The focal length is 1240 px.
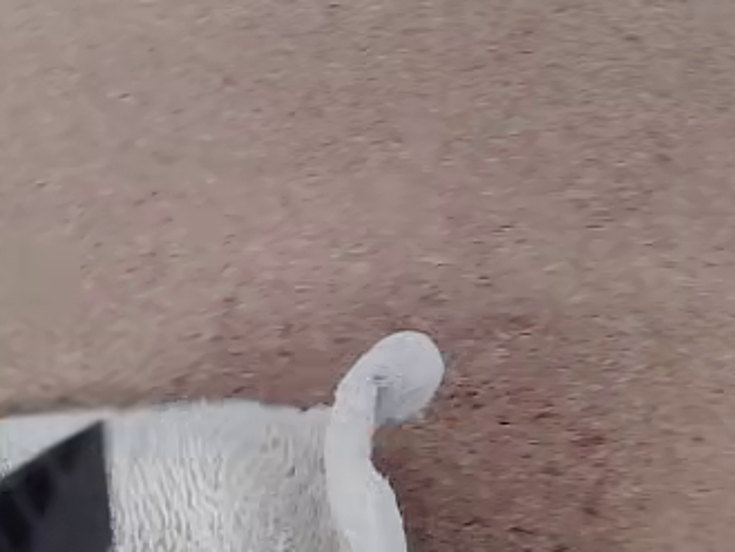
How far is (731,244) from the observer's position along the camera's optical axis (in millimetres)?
188

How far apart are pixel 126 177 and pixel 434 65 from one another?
5.5 cm

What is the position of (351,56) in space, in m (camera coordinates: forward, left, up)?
(0.206, 0.003, 0.037)

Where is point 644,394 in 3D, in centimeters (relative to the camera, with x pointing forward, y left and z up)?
(18.3, -4.2, -1.8)

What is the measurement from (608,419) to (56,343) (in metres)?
0.089

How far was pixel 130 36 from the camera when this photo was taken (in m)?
0.214

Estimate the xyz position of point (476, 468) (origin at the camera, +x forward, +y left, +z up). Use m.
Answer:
(0.183, -0.016, -0.029)

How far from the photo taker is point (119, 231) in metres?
0.201

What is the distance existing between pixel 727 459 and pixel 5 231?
125 millimetres

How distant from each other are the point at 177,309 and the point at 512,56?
2.71 inches

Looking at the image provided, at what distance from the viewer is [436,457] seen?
184mm

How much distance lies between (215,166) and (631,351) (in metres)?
0.074

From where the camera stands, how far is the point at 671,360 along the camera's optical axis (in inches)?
7.24

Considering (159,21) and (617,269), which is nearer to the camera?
(617,269)

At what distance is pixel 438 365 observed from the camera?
7.36 inches

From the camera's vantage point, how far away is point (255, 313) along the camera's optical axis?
19.4 centimetres

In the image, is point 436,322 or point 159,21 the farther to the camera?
point 159,21

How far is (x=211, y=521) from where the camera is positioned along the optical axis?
16.7cm

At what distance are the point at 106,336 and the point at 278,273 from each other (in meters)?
0.030

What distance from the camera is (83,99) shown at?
0.211 metres
